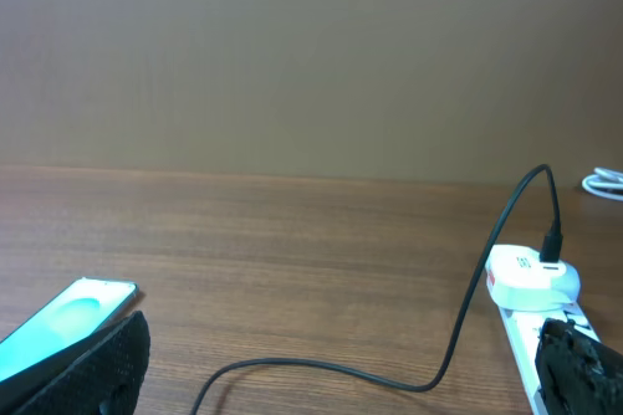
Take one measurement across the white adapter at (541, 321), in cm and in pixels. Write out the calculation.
Physical size ≈ 6.3 cm
Edge pixels: (507, 334), (579, 308)
Size in the image = √((579 − 507)² + (334 − 308)²) = 77 px
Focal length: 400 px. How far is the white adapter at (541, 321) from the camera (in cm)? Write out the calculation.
Distance = focal length × physical size ÷ size in the image = 400 × 6.3 ÷ 77 = 32.7 cm
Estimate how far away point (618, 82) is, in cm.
55.4
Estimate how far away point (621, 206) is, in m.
0.569
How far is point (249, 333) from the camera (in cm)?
34.4
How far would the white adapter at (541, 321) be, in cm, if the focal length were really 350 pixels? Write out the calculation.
Distance = focal length × physical size ÷ size in the image = 350 × 6.3 ÷ 77 = 28.6 cm
